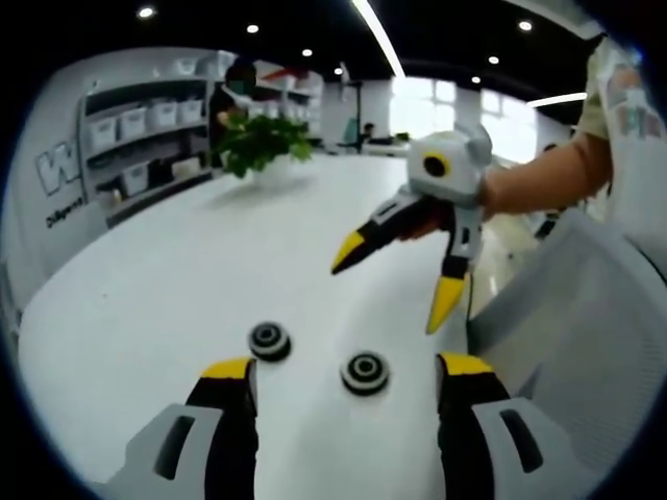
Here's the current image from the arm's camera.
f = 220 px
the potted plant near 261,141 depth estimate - 60 cm
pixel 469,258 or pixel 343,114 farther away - pixel 343,114
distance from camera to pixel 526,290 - 17 cm
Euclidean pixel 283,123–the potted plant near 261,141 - 10 cm
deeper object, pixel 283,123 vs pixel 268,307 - pixel 283,123
